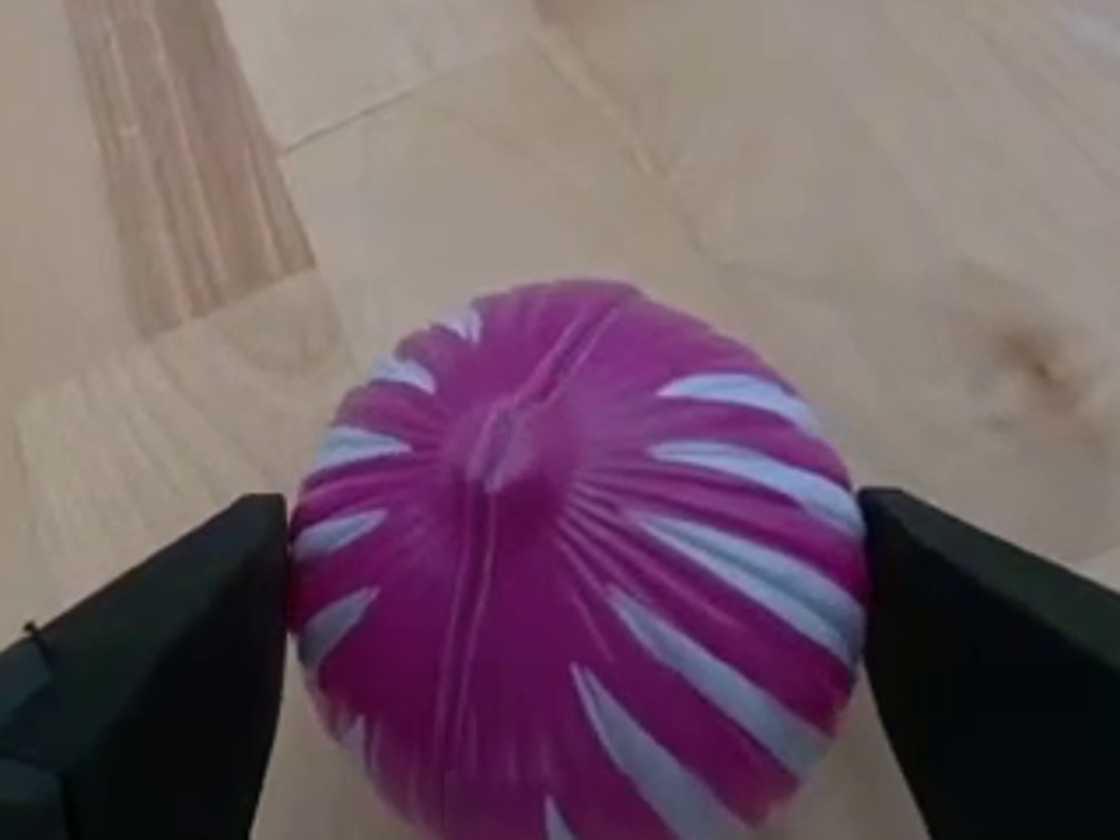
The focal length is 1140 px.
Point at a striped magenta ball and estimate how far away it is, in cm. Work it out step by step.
Pixel: (582, 561)
Endpoints: (386, 361), (775, 806)
Apparent size = √((775 − 386)² + (806 − 361)²) = 591 px
Physical size ≈ 5.0 cm
Depth = focal length × physical size / apparent size = 1140 × 5.0 / 591 = 9.6 cm
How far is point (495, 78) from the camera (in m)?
0.17
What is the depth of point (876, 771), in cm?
11.5
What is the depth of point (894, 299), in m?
0.14
